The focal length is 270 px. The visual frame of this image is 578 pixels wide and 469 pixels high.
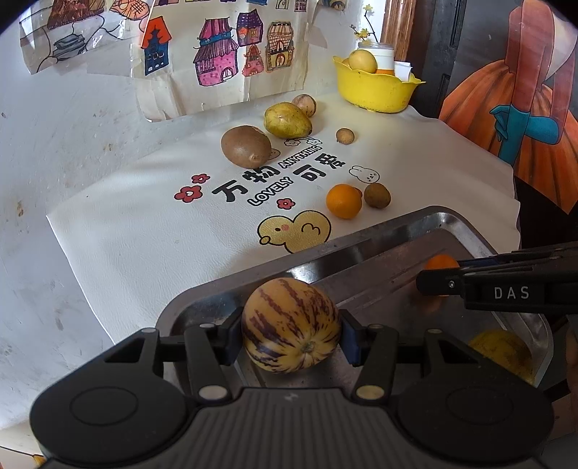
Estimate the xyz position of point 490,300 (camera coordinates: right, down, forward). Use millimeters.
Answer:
(103, 26, 110)

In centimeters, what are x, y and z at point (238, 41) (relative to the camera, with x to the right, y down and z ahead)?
(-8.3, -32.6, 31.8)

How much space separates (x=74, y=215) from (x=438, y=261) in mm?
379

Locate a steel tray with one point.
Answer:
(361, 249)

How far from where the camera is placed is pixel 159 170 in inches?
11.91

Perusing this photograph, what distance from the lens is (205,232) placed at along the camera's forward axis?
0.238 m

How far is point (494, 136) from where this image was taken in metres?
0.623

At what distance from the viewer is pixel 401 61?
51.8 centimetres

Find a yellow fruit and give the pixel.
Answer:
[502,351]

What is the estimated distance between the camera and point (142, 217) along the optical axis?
243 mm

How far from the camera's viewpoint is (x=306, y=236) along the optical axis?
9.66 inches

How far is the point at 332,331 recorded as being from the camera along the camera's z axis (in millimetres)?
120

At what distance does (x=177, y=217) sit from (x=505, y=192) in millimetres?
521

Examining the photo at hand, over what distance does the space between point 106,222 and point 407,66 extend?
2.177ft

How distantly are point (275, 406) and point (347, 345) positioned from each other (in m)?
0.064

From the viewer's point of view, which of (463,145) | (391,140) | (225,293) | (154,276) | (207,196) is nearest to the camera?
(225,293)

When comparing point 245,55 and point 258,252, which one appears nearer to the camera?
point 258,252

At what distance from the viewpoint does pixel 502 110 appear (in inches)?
21.77
